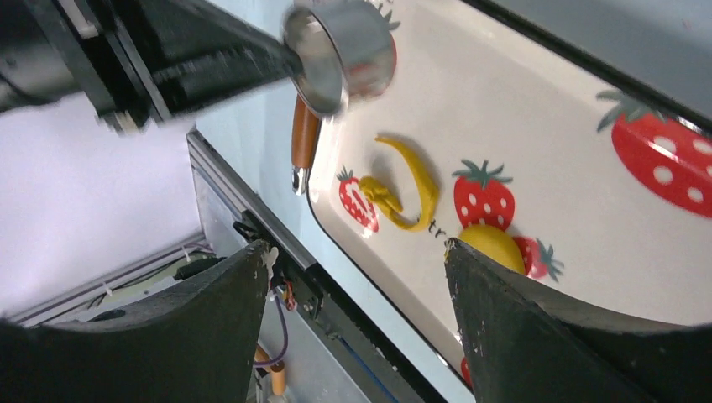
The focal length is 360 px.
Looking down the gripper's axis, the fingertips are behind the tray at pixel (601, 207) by 0.039 meters.
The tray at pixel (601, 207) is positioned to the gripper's right.
